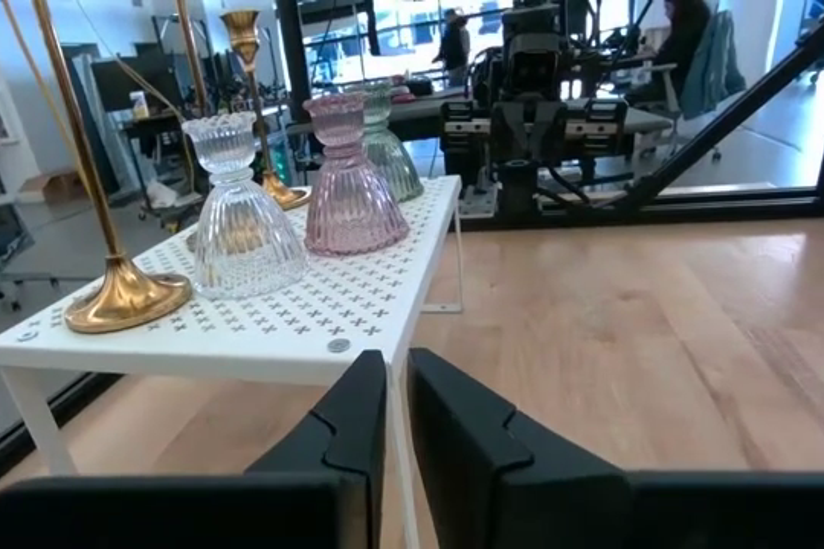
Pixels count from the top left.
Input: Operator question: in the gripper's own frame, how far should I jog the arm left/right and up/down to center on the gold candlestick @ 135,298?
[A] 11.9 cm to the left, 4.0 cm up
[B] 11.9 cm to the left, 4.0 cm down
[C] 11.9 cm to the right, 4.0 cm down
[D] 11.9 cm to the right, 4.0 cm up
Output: B
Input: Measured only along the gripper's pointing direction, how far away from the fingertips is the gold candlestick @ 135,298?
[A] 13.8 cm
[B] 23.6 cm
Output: A
